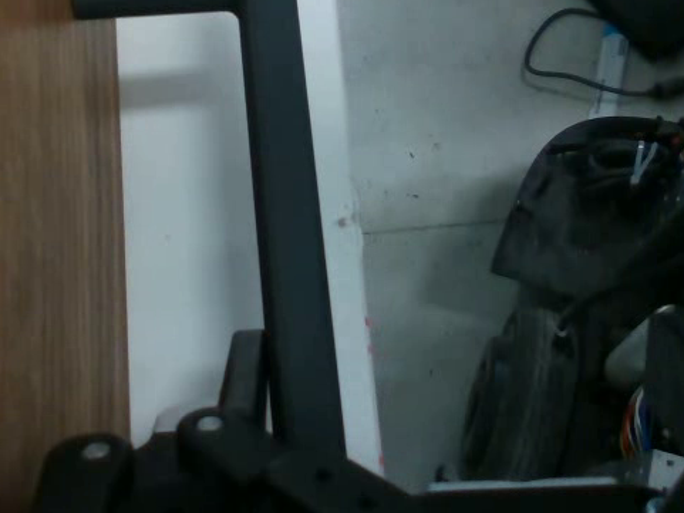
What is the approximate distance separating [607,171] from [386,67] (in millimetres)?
288

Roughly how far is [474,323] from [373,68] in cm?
28.1

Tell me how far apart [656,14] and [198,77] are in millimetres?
731

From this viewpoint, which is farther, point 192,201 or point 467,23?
point 467,23

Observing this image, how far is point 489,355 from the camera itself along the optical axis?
70.1cm

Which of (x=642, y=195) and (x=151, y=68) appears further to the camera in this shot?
(x=642, y=195)

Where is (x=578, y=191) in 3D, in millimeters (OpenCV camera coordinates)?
(186, -52, 688)

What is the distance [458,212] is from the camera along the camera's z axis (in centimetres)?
83.8

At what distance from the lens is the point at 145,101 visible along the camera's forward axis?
0.273m

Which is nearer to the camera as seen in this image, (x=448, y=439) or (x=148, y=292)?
(x=148, y=292)

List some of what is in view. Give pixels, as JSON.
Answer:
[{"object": "handle", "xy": [280, 189]}]

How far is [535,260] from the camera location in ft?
2.248

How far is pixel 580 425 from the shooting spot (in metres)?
0.620

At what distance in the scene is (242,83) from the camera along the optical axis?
0.903 ft

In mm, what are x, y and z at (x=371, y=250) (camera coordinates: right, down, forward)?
(28, -5, 818)

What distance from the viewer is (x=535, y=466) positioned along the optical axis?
0.620m

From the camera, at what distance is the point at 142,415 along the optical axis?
0.243m

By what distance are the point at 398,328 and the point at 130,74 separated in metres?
0.552
